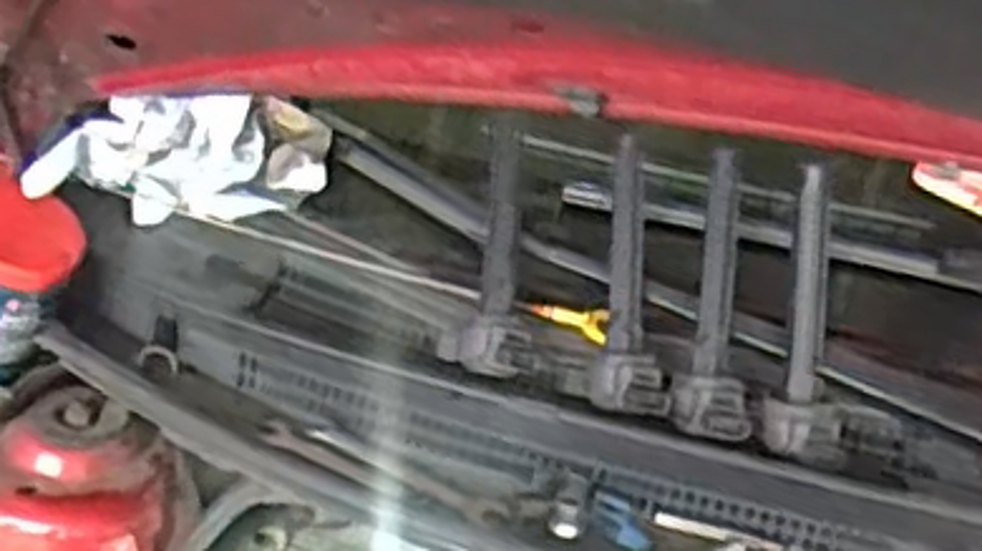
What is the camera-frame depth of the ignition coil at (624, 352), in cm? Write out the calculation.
Edges: (628, 133), (626, 413)
Physical span parallel to the image plane: about 17.3 cm
Span in the image = sqrt((628 - 626)^2 + (413 - 133)^2) = 280 px
Focal length: about 1410 px
Depth = focal length * physical span / span in the image = 1410 * 17.3 / 280 = 87.1 cm
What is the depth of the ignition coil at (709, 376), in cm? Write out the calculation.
Edges: (714, 151), (731, 442)
Physical span parallel to the image plane: about 17.4 cm
Span in the image = sqrt((731 - 714)^2 + (442 - 151)^2) = 291 px
Depth = focal length * physical span / span in the image = 1410 * 17.4 / 291 = 84.3 cm
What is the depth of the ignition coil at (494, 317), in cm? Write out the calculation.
Edges: (518, 122), (459, 364)
Physical span parallel to the image plane: about 16.0 cm
Span in the image = sqrt((518 - 459)^2 + (364 - 122)^2) = 249 px
Depth = focal length * physical span / span in the image = 1410 * 16.0 / 249 = 90.6 cm
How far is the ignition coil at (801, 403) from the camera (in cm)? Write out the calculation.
Edges: (807, 163), (826, 468)
Physical span parallel to the image plane: about 17.9 cm
Span in the image = sqrt((826 - 807)^2 + (468 - 163)^2) = 306 px
Depth = focal length * physical span / span in the image = 1410 * 17.9 / 306 = 82.5 cm
